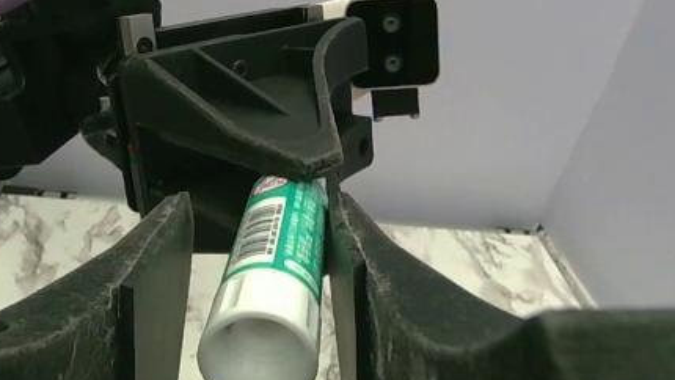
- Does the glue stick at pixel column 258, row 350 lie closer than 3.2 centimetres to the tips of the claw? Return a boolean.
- False
